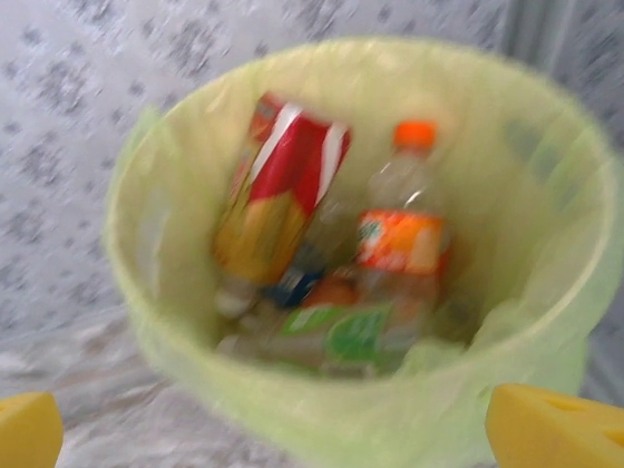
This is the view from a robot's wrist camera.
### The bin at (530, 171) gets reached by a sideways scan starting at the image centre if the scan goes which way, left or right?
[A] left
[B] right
[B] right

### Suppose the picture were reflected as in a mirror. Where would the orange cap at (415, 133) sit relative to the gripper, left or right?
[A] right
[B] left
[B] left

